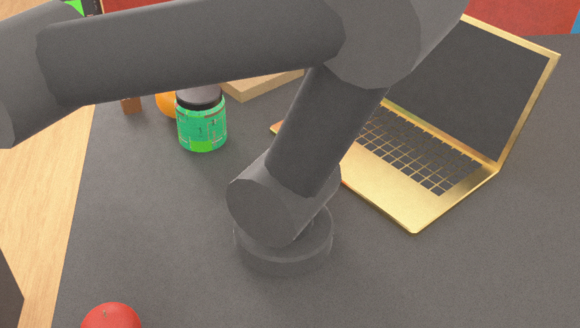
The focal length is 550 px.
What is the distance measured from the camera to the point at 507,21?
4.445 ft

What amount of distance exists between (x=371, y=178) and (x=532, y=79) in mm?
269

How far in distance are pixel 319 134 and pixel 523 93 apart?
0.409 m

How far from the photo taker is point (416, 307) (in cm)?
66.5

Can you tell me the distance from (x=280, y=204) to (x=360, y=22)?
249mm

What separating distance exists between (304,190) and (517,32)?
100.9 centimetres

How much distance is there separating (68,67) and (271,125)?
497 millimetres

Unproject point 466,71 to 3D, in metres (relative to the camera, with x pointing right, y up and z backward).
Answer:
(0.276, 0.145, -0.857)

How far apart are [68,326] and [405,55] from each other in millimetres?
485

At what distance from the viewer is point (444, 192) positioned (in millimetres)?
804

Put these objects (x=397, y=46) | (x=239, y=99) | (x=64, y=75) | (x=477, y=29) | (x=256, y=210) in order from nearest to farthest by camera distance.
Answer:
(x=397, y=46), (x=64, y=75), (x=256, y=210), (x=477, y=29), (x=239, y=99)

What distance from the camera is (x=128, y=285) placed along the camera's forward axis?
26.63 inches

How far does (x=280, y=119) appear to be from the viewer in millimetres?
950

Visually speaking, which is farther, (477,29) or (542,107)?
(542,107)

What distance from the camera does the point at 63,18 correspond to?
0.495 metres

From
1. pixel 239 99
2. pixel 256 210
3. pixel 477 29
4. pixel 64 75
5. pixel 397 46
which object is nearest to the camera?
pixel 397 46

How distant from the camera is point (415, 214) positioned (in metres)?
0.767

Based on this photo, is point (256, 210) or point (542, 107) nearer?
point (256, 210)

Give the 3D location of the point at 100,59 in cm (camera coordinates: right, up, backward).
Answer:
(-15.9, 8.7, -46.0)

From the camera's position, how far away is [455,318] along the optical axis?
0.654 meters

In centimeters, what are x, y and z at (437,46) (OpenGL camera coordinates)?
(23.8, 18.9, -88.6)

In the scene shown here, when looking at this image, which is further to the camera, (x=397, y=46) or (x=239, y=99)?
(x=239, y=99)

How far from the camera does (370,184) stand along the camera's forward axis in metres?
0.813
